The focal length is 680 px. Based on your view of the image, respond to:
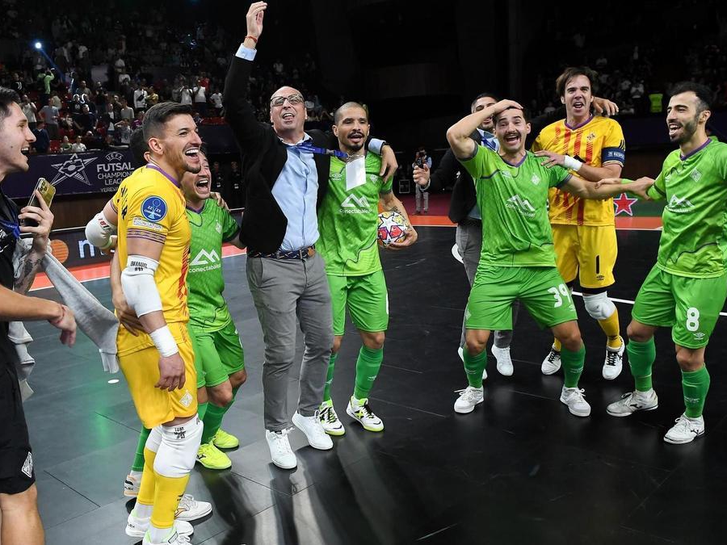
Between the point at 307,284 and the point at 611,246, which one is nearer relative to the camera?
the point at 307,284

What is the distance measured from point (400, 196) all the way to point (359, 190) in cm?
1971

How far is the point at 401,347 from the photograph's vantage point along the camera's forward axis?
654 centimetres

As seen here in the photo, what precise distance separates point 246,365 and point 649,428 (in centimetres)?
334

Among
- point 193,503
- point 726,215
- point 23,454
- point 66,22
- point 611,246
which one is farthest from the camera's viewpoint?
point 66,22

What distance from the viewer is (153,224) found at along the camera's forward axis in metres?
2.81

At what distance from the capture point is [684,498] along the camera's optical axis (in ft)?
12.1

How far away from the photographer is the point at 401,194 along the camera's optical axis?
24.0 metres

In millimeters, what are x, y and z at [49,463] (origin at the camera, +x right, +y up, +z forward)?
(-2010, -1227, 4206)

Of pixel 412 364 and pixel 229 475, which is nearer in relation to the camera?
pixel 229 475

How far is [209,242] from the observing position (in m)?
3.87

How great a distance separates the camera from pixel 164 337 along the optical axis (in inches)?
108

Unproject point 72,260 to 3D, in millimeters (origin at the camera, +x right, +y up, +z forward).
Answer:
(-5315, 222, 12015)

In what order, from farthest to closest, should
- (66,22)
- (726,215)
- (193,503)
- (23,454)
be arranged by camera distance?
(66,22) > (726,215) > (193,503) > (23,454)

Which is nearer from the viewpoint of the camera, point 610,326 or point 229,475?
point 229,475

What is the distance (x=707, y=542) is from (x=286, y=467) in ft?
7.29

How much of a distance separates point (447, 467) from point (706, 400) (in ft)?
7.15

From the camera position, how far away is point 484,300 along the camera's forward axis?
469cm

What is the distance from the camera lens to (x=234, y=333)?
400cm

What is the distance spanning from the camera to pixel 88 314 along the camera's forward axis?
2.79 m

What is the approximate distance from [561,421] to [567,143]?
2.25 meters

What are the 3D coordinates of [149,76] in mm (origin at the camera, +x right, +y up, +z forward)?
(-6813, 6264, 21158)

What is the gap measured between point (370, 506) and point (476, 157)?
7.67ft
